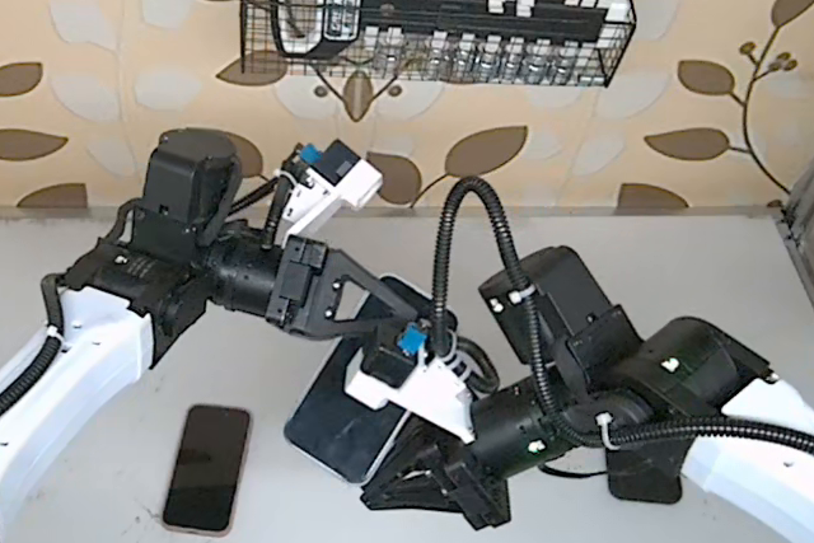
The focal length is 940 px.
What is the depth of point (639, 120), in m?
1.143
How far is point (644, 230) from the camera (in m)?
1.222
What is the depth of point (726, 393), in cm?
51.6
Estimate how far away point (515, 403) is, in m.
0.619
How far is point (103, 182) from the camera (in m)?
1.234
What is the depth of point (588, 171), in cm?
121.1
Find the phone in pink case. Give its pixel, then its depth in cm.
(205, 483), 96.9 cm
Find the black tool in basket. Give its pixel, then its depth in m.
(324, 5), 0.853 m
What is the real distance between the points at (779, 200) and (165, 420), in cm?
86.2
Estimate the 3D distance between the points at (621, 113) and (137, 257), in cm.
72.9
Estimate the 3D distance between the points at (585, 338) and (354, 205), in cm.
20.9
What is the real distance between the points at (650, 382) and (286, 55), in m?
0.508
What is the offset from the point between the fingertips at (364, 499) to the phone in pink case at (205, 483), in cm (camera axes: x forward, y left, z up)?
27.5, 14.5, -4.0
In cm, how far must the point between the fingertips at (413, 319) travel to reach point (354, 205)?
9.7
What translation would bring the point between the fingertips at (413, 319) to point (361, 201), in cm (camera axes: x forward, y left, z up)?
1.7, 3.7, 8.9
